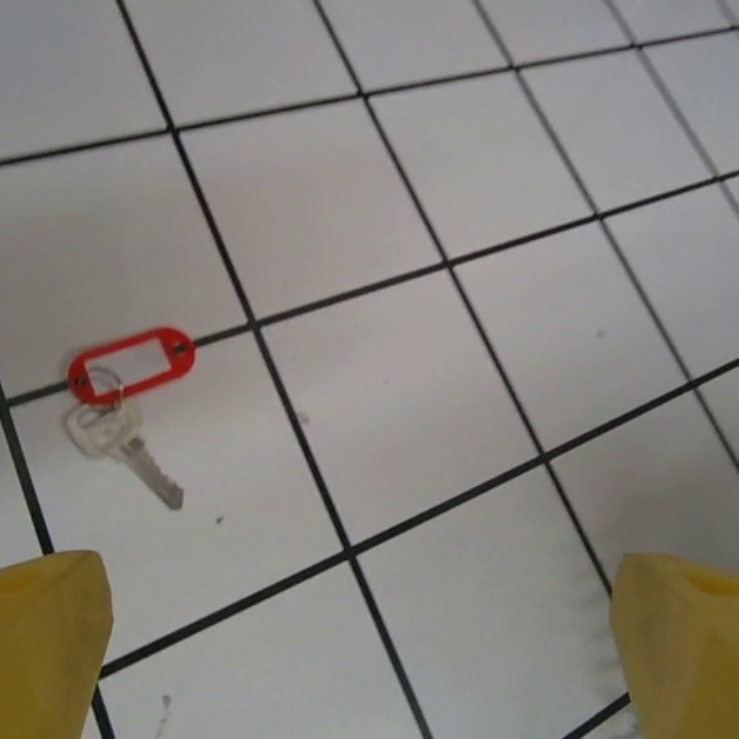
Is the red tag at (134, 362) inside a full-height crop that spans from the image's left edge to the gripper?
yes
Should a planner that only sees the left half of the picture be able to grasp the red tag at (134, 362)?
yes
